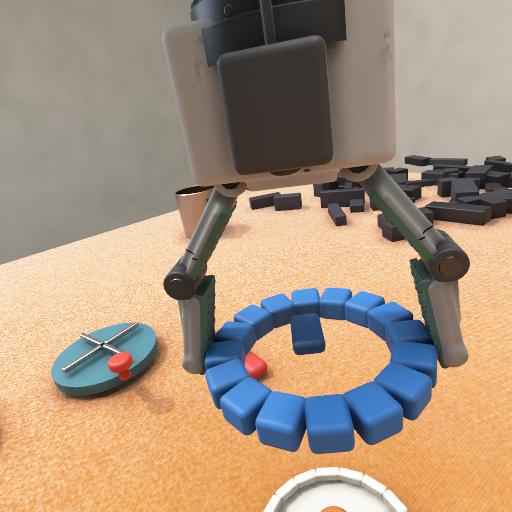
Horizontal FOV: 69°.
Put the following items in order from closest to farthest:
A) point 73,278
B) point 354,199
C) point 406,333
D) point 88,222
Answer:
1. point 406,333
2. point 73,278
3. point 354,199
4. point 88,222

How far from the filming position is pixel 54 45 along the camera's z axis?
271.8 cm

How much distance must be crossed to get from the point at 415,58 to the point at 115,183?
2.523 metres

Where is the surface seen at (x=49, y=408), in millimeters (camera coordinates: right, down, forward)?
(-271, 200, 485)

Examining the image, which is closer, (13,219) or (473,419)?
(473,419)

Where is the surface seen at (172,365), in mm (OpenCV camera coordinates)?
(-119, 156, 528)

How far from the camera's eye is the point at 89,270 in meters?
0.946

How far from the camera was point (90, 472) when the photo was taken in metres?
0.383

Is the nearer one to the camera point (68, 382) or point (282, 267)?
point (68, 382)

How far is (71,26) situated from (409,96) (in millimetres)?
2563

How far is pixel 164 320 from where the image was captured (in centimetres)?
65.0

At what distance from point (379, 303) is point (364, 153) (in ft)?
0.369

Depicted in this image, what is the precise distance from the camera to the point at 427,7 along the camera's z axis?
7.961ft

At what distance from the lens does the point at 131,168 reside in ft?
10.611

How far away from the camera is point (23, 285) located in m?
0.921

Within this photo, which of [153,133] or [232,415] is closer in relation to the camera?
[232,415]

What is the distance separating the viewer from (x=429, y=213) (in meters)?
0.854

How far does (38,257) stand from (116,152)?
2257 millimetres

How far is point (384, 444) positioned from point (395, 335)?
23.3 centimetres

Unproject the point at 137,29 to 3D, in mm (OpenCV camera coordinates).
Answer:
(-968, -1851, 3019)

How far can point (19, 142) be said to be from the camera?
2723mm

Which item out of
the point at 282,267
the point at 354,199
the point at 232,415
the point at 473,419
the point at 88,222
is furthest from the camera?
the point at 88,222

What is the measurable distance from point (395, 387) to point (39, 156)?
10.711 ft
